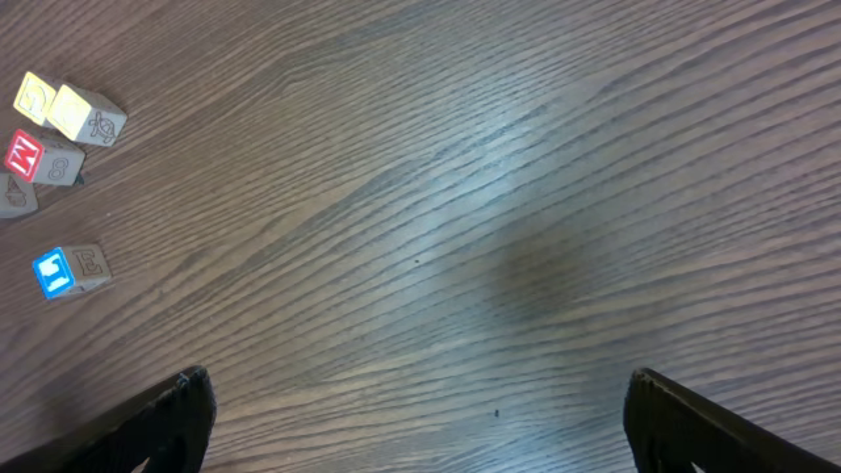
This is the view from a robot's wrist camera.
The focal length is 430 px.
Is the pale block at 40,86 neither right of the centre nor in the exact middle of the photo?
yes

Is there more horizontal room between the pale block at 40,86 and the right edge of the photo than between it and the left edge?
yes

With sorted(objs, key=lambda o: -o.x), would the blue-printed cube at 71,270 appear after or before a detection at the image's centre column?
after

